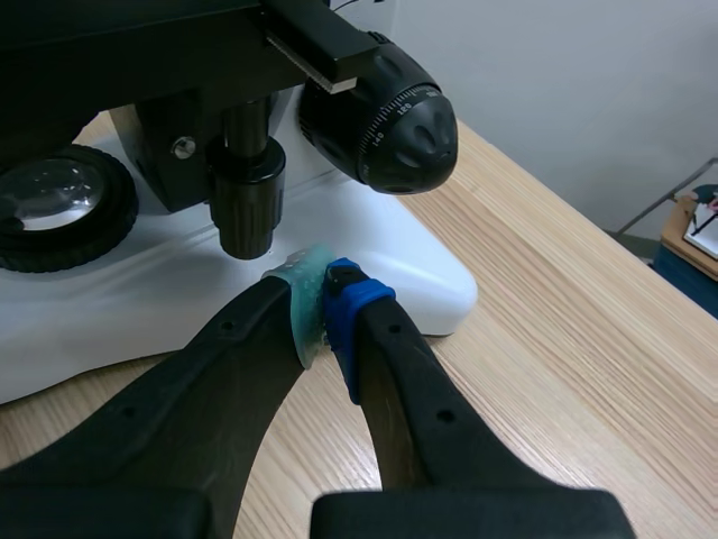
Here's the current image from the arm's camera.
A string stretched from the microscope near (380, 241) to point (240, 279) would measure 7.8 centimetres.
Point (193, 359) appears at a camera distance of 7.7 centimetres.
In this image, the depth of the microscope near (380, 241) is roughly 24.1 centimetres.
